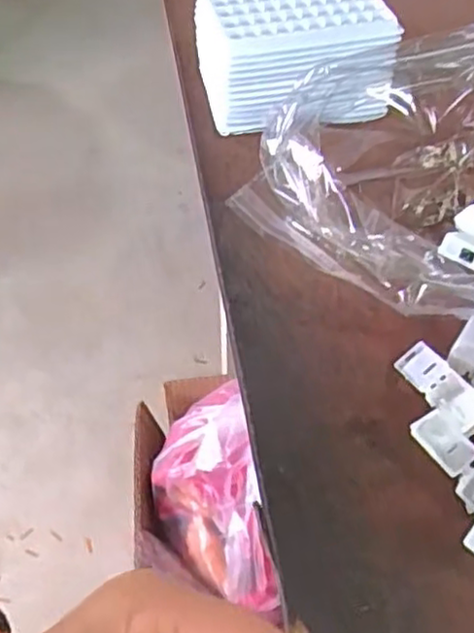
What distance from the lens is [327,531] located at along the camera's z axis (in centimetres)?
31.1

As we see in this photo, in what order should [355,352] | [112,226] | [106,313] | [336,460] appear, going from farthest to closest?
[112,226], [106,313], [355,352], [336,460]

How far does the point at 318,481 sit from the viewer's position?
0.326 metres

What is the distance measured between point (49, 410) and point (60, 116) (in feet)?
2.714

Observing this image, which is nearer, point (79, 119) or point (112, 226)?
point (112, 226)

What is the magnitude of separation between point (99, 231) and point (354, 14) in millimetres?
1083

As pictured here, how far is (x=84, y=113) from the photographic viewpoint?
5.655ft

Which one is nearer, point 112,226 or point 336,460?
point 336,460

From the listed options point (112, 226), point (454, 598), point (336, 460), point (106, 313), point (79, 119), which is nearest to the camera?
point (454, 598)

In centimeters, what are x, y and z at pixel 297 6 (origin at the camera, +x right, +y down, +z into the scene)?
(4.4, -22.4, 47.4)

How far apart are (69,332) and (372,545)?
1079mm

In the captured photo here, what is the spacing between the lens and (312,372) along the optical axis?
36.1cm

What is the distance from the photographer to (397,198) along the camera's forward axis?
438mm

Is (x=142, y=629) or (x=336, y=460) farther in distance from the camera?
(x=336, y=460)

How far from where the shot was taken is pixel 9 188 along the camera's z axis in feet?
5.134

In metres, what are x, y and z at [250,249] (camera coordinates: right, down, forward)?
(0.008, -0.040, 0.408)

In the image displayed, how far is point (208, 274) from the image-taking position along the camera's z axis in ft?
4.510

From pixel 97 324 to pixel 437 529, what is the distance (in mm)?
1080

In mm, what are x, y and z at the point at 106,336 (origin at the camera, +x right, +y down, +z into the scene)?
(-249, 36, 1316)

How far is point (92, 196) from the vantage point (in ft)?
5.037

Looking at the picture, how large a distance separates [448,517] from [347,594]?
5.8 centimetres

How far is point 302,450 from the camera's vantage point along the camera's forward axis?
0.335 meters

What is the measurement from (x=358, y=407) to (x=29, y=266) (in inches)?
45.97
